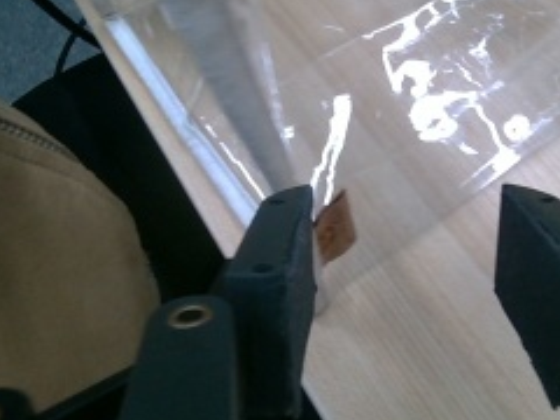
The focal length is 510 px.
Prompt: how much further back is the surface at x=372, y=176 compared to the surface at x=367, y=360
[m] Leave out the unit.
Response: 0.030

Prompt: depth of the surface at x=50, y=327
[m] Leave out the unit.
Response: 0.205

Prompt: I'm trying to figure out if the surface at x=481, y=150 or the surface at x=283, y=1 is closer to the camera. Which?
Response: surface at x=481, y=150

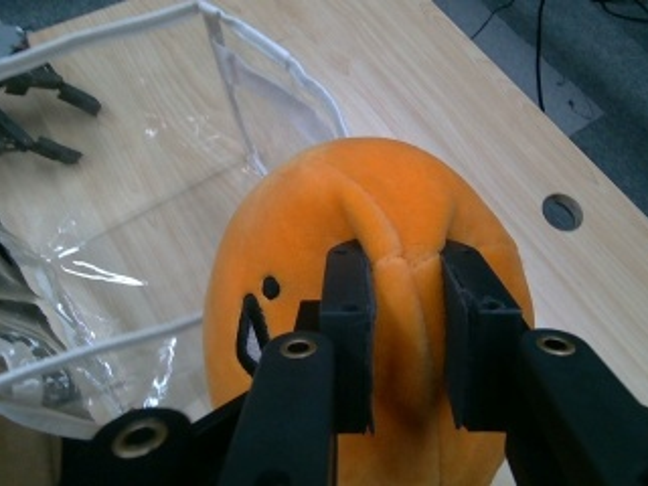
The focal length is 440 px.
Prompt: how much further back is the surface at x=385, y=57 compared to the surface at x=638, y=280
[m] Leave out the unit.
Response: 0.114

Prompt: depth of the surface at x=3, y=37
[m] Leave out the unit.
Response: 0.415

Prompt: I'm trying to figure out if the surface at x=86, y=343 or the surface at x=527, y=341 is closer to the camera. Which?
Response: surface at x=527, y=341

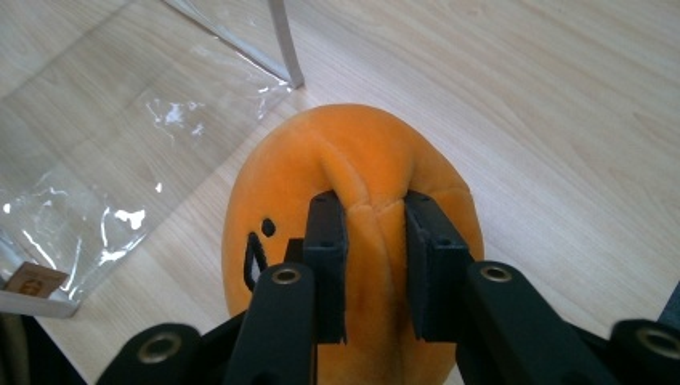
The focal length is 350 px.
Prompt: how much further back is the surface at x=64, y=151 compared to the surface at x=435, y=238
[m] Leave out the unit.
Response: 0.210

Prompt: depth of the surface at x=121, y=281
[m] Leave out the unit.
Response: 0.250

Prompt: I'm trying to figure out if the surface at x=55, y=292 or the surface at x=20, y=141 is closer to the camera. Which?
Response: surface at x=55, y=292

